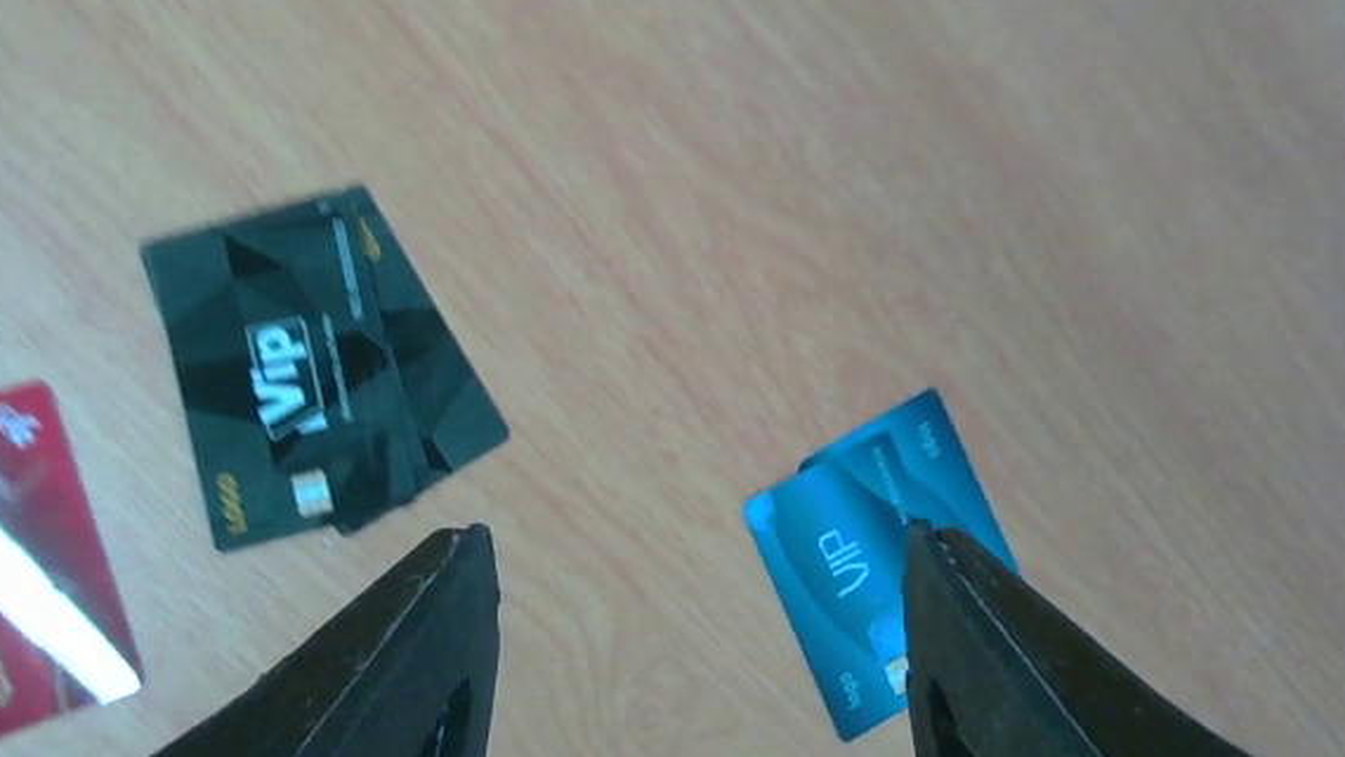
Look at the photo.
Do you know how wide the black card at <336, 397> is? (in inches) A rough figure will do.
3 inches

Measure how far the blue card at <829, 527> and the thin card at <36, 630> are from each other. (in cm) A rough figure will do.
22 centimetres

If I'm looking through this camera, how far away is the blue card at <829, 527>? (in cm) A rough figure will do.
29 centimetres

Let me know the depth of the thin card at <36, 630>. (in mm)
237 millimetres

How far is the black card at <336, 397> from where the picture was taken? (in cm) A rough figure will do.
26 centimetres

